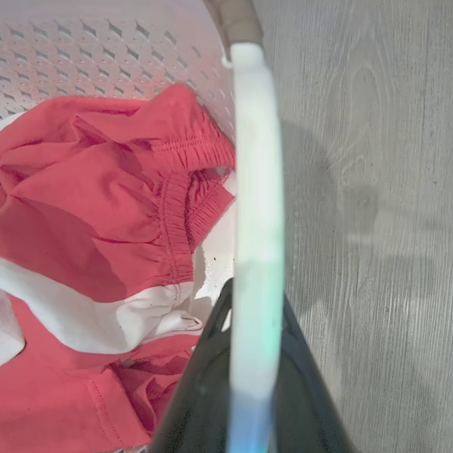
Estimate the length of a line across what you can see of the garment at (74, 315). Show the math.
Physical size: about 18.1 cm
Opposite edges: (52, 100), (89, 452)
Apparent size = sqrt((89 - 52)^2 + (452 - 100)^2) = 354 px
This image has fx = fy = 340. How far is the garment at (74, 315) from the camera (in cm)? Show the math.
Distance from the camera = focal length * physical size / apparent size = 340 * 18.1 / 354 = 17.4 cm
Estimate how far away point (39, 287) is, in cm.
13.6
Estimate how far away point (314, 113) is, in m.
0.41
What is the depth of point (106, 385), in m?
0.17
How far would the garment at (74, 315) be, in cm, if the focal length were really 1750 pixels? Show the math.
Distance from the camera = focal length * physical size / apparent size = 1750 * 18.1 / 354 = 89.5 cm
